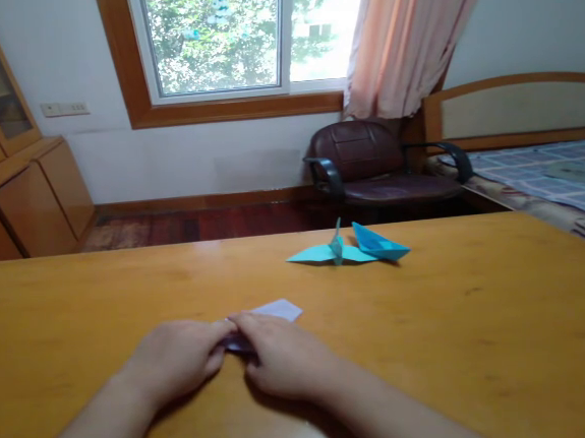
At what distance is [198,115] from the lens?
1592 millimetres

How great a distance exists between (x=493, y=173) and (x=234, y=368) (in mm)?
1655

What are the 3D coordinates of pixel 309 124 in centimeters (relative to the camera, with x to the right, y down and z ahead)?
(9.9, -71.3, 182.5)

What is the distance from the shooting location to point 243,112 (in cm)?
167.2

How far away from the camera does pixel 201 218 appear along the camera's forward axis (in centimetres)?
185.6

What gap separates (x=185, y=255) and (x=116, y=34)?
1.45 m

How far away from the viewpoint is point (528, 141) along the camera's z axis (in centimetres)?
215.4

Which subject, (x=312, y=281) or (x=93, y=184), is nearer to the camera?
(x=312, y=281)

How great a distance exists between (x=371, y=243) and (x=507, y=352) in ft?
0.75

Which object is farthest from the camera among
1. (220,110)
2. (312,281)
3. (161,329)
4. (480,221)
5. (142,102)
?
(220,110)

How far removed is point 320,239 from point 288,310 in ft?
0.66

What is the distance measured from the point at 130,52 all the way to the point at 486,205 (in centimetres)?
182.6

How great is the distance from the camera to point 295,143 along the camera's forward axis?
1849 millimetres

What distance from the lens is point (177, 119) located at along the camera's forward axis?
1562mm

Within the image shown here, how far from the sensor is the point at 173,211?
6.219 feet

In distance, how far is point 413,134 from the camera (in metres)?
1.88

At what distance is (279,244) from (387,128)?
4.969 ft

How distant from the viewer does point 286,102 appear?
1722mm

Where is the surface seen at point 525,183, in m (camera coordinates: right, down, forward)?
(0.924, -0.214, 1.612)

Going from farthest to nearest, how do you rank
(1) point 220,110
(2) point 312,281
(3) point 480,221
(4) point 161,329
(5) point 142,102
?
1. (1) point 220,110
2. (5) point 142,102
3. (3) point 480,221
4. (2) point 312,281
5. (4) point 161,329

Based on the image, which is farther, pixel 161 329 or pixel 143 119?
pixel 143 119

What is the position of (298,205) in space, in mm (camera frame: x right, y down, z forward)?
(26, -115, 2022)

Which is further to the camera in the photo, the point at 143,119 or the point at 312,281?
the point at 143,119
